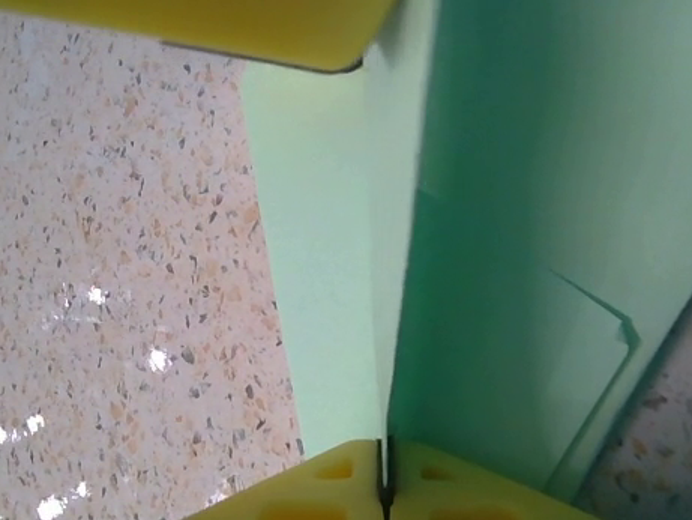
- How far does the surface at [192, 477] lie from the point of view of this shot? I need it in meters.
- 0.130m.
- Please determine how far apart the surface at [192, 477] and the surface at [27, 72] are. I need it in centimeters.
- 13.6cm.
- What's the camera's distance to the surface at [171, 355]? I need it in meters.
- 0.136m.
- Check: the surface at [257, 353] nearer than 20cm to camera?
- Yes.
